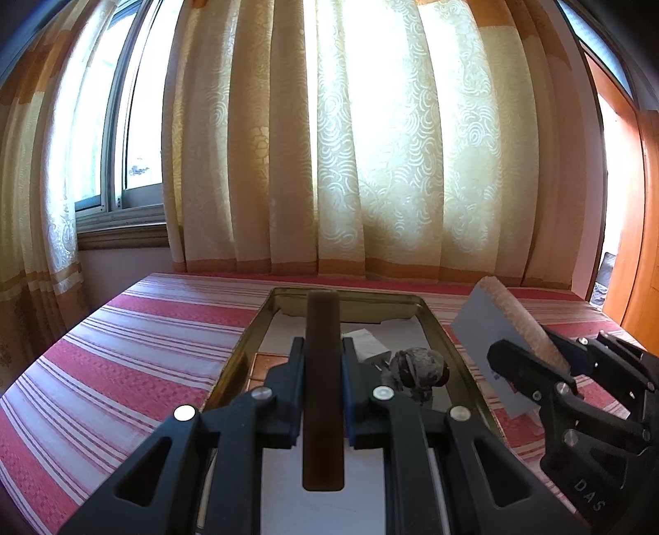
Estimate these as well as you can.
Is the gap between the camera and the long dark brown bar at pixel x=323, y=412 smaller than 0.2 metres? Yes.
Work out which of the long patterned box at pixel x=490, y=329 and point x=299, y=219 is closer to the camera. long patterned box at pixel x=490, y=329
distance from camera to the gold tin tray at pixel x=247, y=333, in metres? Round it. 0.23
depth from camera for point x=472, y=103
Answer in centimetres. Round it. 34
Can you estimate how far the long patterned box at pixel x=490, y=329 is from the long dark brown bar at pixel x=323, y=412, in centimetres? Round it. 9
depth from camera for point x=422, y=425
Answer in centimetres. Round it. 6
